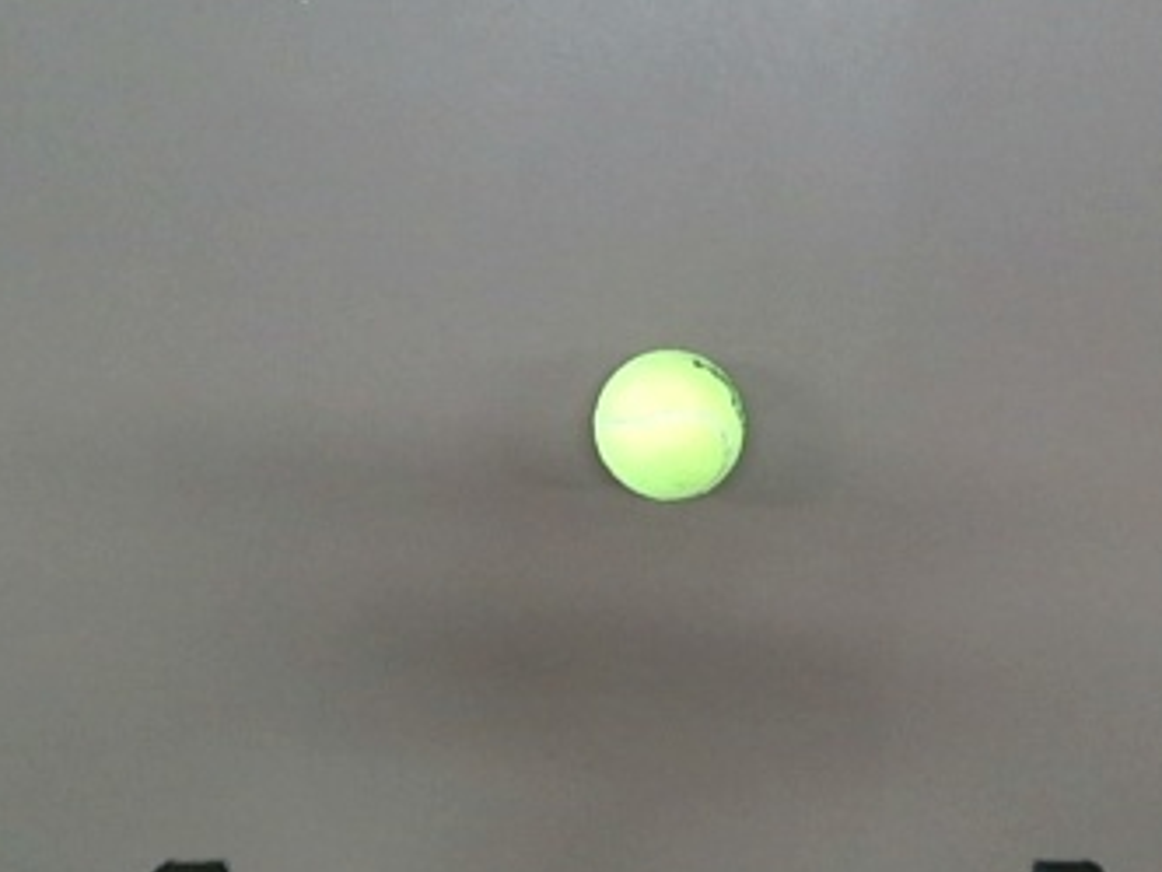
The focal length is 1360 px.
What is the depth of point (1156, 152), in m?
0.618
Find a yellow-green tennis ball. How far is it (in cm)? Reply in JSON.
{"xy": [666, 414], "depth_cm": 58.2}
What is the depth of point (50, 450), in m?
0.623
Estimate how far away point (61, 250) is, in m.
0.607
